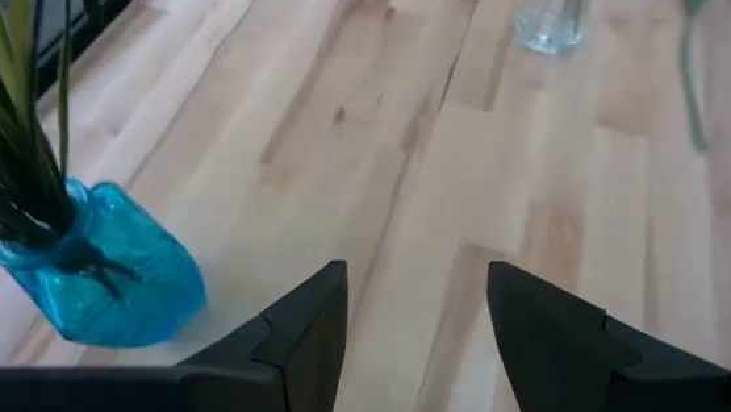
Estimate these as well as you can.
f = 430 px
distance from the spot at pixel x=137, y=266 to the spot at pixel x=42, y=186? Report lengths in inches. No need to be exact.
2 in
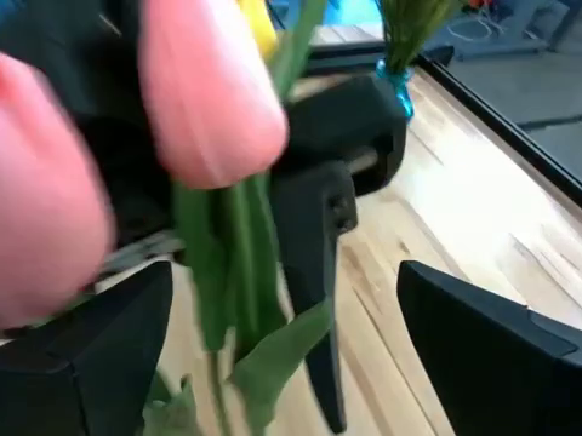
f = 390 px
distance from the spot at pixel x=391, y=388 to the spot at pixel x=416, y=269? Report lengths in inches. No need to be exact.
12 in
